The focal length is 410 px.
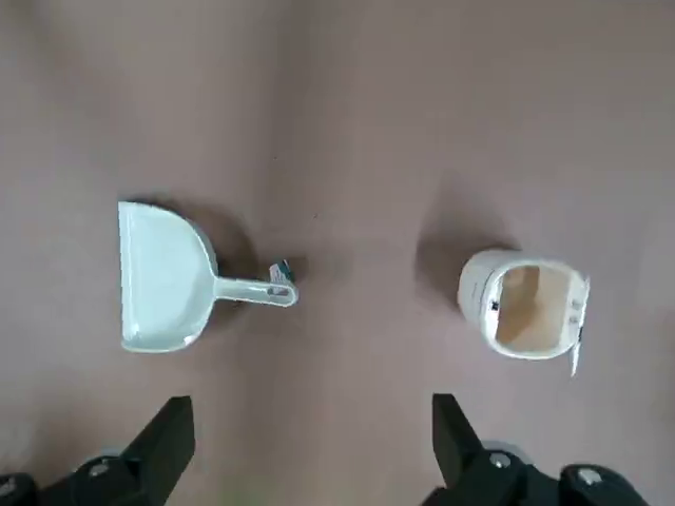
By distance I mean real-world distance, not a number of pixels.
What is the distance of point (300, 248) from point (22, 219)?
43.2 cm

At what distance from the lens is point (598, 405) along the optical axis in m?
0.669

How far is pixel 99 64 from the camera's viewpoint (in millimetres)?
597

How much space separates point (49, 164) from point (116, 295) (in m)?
0.222

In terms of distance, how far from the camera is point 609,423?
2.209 ft

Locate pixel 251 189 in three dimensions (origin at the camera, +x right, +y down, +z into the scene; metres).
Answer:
(-0.134, -0.100, 0.625)

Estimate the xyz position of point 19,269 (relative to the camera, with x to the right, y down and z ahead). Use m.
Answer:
(-0.504, 0.023, 0.639)

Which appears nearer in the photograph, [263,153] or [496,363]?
[263,153]

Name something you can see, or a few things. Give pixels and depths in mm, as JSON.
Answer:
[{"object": "dustpan", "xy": [170, 276], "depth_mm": 641}, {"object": "bin", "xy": [524, 310], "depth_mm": 623}]

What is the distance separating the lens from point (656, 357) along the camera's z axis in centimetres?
65.7

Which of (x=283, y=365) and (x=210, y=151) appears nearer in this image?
(x=210, y=151)

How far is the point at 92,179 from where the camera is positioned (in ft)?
2.036

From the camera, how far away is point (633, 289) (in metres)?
0.641

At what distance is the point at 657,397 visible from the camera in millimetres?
667

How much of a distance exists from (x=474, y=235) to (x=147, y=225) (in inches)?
19.85

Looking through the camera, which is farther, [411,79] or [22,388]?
[22,388]

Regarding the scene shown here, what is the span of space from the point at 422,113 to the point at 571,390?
50.8 cm

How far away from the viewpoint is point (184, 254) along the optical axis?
2.086 feet
